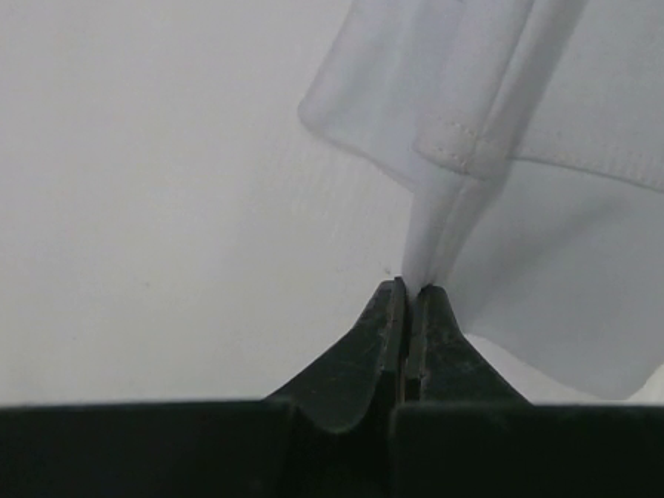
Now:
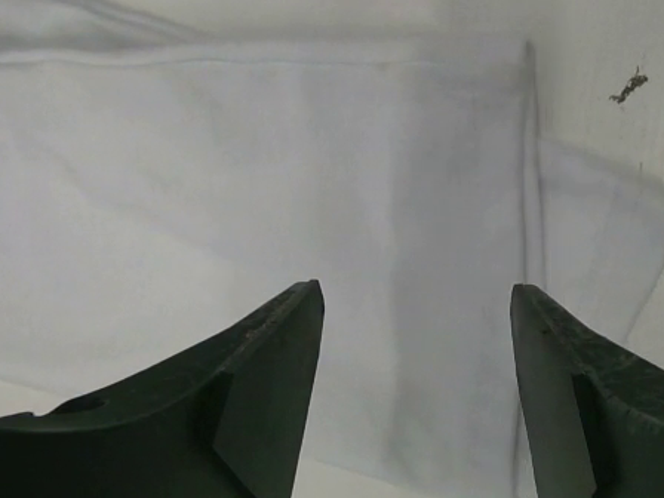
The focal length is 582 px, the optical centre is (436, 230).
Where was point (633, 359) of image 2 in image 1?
on the gripper
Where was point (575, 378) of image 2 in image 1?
on the gripper
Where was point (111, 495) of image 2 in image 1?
on the gripper
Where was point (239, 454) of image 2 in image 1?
on the gripper
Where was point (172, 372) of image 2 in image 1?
on the gripper
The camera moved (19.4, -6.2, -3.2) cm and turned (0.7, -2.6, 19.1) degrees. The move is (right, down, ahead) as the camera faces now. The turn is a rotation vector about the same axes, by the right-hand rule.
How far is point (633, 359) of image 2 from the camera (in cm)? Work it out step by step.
Match in image 1: it moves with the camera, so can't triangulate
Estimated depth ≈ 9.3 cm
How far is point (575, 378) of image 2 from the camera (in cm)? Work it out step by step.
Match in image 1: it moves with the camera, so can't triangulate
Estimated depth ≈ 8.4 cm
